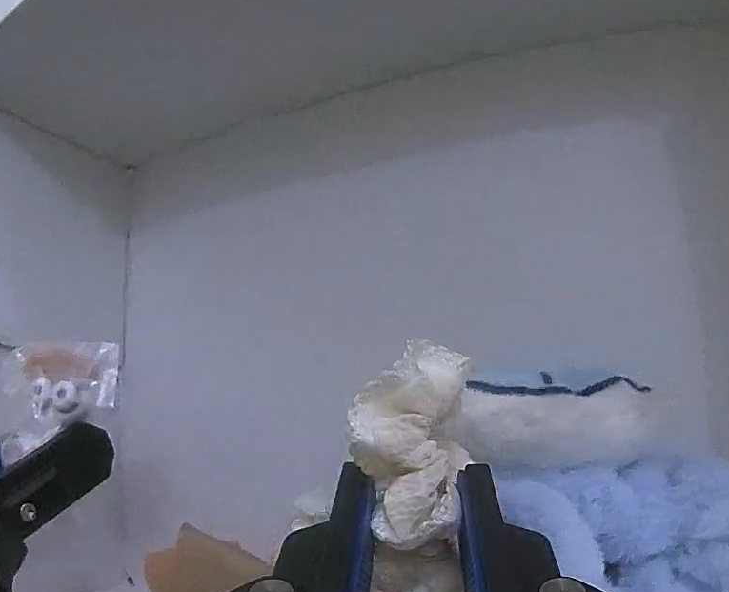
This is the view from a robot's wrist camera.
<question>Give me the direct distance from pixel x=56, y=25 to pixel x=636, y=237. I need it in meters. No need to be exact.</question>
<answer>0.22 m</answer>
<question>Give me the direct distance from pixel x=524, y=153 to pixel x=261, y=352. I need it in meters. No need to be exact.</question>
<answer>0.13 m</answer>
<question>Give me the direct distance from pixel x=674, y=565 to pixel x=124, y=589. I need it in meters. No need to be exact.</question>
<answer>0.24 m</answer>
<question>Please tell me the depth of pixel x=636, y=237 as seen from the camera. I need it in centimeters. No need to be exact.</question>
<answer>18 cm</answer>
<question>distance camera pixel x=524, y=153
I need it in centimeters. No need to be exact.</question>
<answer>20 cm</answer>
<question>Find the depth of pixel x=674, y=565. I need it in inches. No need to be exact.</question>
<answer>5 in</answer>
